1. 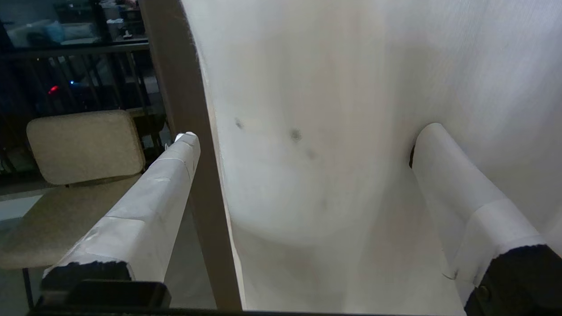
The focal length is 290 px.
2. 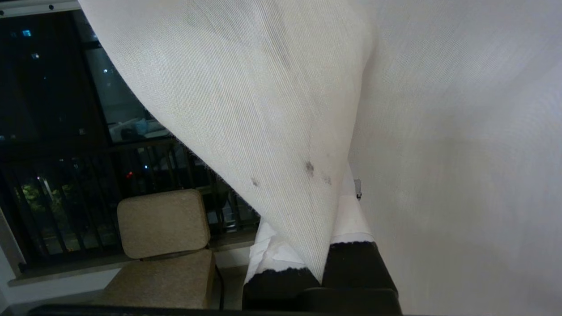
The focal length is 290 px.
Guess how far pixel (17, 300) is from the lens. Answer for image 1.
1.54 meters.
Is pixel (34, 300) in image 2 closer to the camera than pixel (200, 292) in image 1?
No.
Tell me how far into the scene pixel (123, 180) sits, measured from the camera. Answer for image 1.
1.77 meters.
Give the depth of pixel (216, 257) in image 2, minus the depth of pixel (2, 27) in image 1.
0.64 meters.
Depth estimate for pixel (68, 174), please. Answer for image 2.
1.99 meters.
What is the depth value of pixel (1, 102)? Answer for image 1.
1.69 meters.
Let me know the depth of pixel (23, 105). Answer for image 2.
1.83 meters.
